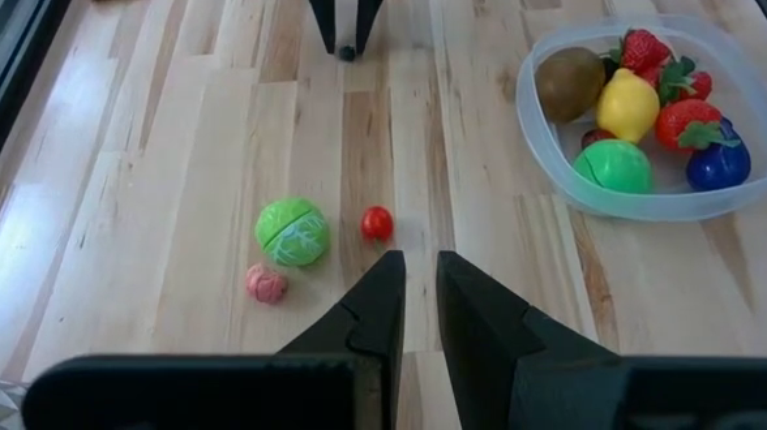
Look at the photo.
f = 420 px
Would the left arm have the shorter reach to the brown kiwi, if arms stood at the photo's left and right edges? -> No.
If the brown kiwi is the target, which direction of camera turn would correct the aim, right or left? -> Right.
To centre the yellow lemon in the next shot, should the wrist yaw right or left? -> Right.
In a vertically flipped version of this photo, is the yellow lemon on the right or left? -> Right.
